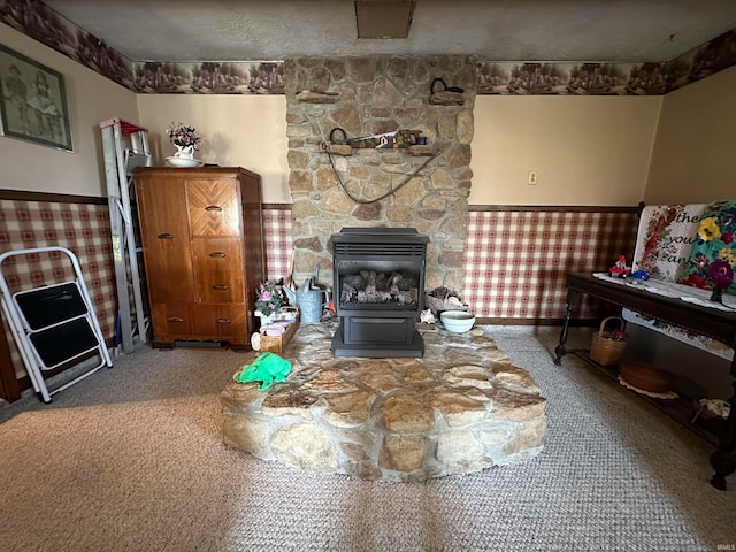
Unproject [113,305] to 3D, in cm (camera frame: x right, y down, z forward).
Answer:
(-209, 24, 248)

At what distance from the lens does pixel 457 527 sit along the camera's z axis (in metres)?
1.16

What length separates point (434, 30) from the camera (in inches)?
81.9

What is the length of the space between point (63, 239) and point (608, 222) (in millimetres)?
4364

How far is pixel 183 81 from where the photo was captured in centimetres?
262

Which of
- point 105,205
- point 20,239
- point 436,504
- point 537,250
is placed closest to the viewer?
point 436,504

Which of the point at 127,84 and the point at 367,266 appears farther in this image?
the point at 127,84

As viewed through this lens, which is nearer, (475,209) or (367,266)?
(367,266)

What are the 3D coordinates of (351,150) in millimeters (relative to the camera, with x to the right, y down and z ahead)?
(-138, -1041, 2502)

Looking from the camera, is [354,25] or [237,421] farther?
[354,25]

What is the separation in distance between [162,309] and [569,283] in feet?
10.7

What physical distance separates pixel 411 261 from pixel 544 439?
1.20 meters

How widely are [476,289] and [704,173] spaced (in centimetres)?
181

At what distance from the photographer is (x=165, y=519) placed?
3.82ft

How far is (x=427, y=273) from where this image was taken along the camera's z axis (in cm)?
272

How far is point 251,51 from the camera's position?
2391 mm

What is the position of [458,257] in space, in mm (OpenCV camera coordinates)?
(794, -167, 2660)

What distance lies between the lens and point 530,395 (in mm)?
1513

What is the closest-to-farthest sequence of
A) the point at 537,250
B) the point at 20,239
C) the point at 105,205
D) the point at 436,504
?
the point at 436,504, the point at 20,239, the point at 105,205, the point at 537,250

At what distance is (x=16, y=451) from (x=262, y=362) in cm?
123

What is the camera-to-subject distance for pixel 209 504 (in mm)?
1228

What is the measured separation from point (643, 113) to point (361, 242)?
2788mm

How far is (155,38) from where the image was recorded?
2.24 m
